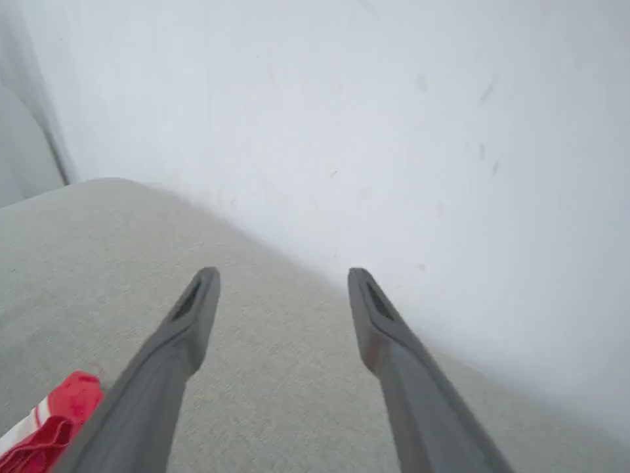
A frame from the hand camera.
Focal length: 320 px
Out of the shirt @ (58, 414) and the spot at (439, 35), which one is the farther away? Reply in plain English.
Farther: the spot at (439, 35)
Camera-to-spot at (582, 257) range? Reply in plain English.
About 33.4 cm from the camera.
How much distance separates the camera from the spot at (111, 154)? Reply in plain English.
75.4 cm.
Along the viewing direction, how far away is the spot at (220, 249)? Reply in plain English.
46.8 cm from the camera.
How far apart, point to point, are the shirt @ (58, 414) and the spot at (594, 342)? Reply in plain English.
The distance is about 51.7 cm.
